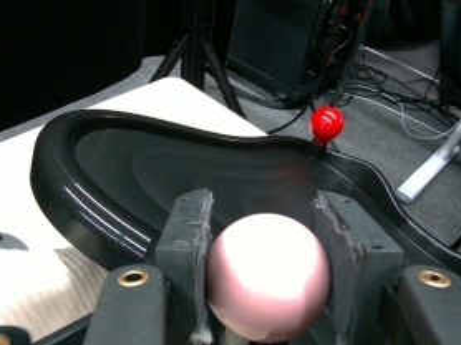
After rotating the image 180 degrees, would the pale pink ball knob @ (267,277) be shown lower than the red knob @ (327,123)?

no

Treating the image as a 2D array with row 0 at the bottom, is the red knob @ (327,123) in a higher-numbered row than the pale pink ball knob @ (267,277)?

yes

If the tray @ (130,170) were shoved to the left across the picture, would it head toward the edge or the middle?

the edge

